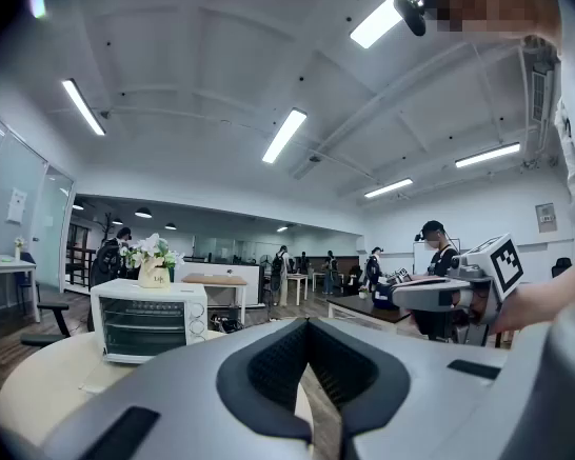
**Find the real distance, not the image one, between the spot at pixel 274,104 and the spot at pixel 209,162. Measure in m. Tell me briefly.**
Looks like 1.90 m.

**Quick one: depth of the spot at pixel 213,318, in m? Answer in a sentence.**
It's roughly 2.31 m from the lens.

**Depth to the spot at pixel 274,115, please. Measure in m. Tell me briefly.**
Depth: 2.65 m.

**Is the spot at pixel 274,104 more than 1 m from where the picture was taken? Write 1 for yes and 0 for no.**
1

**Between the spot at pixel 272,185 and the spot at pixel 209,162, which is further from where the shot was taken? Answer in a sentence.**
The spot at pixel 272,185 is the more distant one.

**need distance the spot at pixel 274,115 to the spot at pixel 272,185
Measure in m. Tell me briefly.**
1.70 m

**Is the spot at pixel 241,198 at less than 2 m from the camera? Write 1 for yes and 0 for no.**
0

